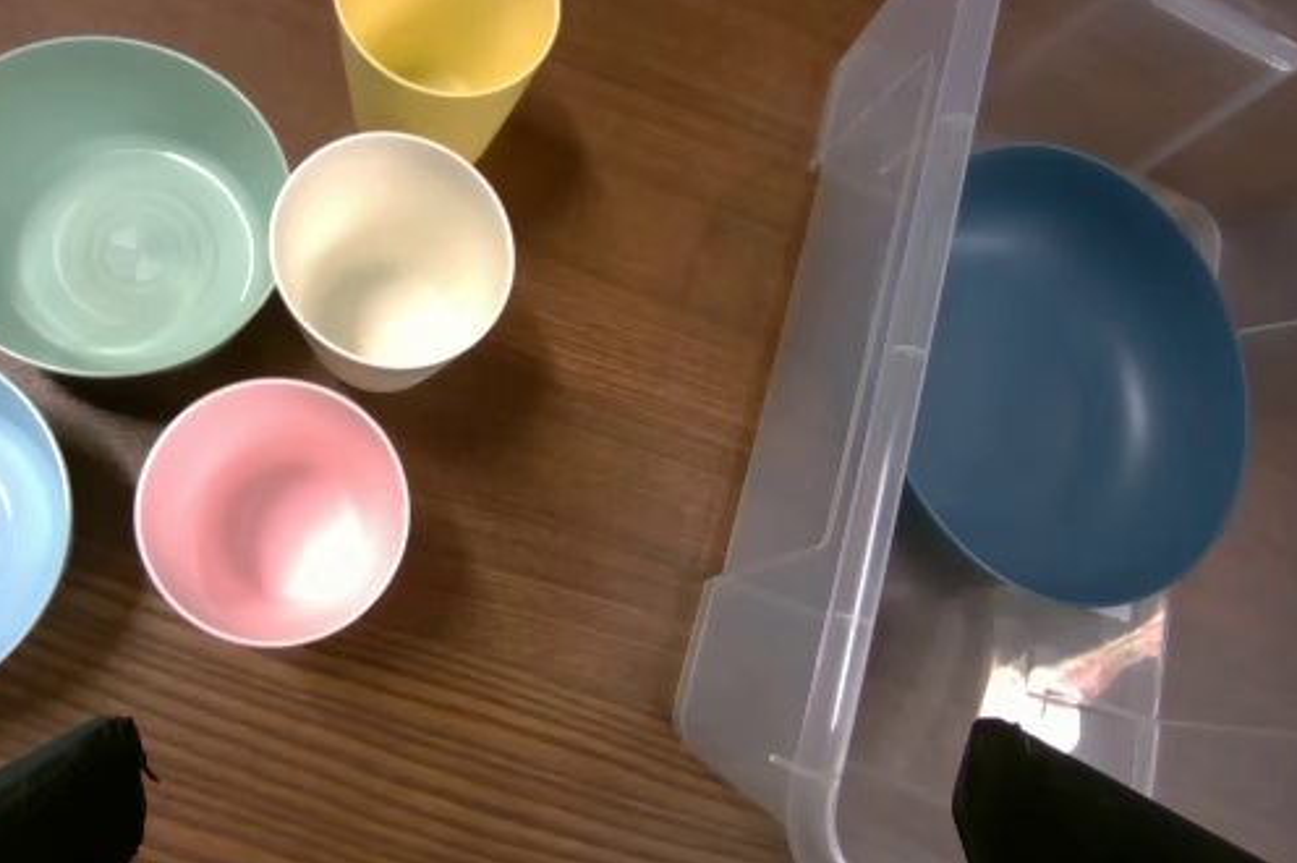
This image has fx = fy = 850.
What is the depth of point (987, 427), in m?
0.40
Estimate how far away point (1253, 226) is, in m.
0.44
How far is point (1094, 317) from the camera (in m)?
0.41
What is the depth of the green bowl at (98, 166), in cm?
29.5
